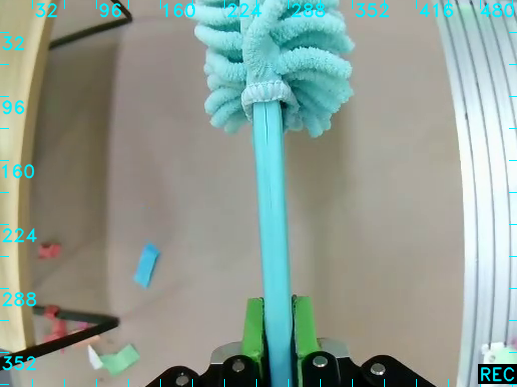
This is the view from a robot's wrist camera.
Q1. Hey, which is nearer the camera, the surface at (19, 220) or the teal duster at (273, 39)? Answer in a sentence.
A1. Of the surface at (19, 220) and the teal duster at (273, 39), the camera is closer to the teal duster at (273, 39).

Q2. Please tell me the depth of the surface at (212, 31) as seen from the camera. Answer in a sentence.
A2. In this image, the depth of the surface at (212, 31) is roughly 12.4 cm.

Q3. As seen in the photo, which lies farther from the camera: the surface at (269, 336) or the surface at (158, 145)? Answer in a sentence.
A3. Seen from the camera, of the surface at (269, 336) and the surface at (158, 145) the further one is the surface at (158, 145).

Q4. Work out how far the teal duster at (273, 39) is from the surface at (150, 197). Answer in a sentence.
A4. The Euclidean distance from the teal duster at (273, 39) to the surface at (150, 197) measures 32.4 cm.

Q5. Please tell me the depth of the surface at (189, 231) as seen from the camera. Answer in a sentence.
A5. The range from the camera to the surface at (189, 231) is 39.4 cm.

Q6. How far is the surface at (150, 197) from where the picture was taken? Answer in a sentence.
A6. The distance from the camera to the surface at (150, 197) comes out to 40.7 cm.

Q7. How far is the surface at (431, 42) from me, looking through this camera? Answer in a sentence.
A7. Seen from the camera, the surface at (431, 42) lies at a depth of 37.2 cm.

